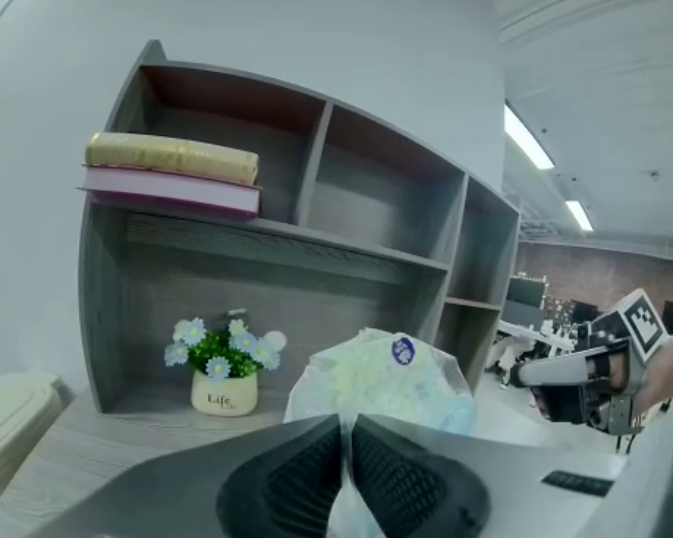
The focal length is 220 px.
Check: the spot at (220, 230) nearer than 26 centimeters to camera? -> no
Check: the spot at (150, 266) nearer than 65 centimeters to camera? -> yes
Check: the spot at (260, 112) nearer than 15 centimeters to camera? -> no
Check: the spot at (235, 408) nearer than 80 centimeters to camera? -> yes
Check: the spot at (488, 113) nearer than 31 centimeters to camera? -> no
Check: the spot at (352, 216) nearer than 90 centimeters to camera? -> yes
